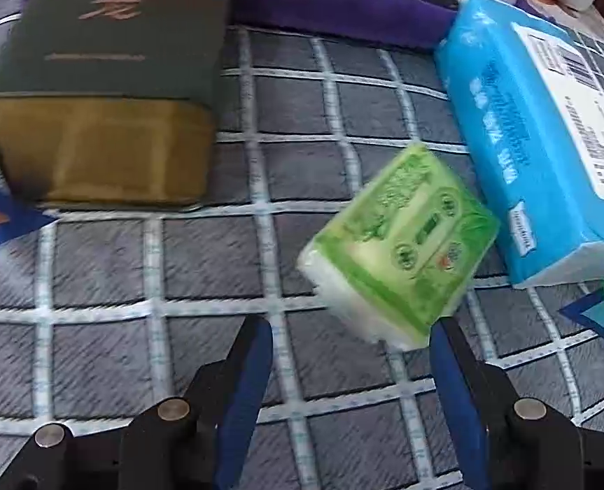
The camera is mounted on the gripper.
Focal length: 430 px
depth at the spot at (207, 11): 12.6 centimeters.
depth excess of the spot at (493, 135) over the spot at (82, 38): 8.6 centimeters.
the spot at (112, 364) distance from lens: 13.0 centimeters.
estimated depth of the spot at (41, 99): 9.9 centimeters.
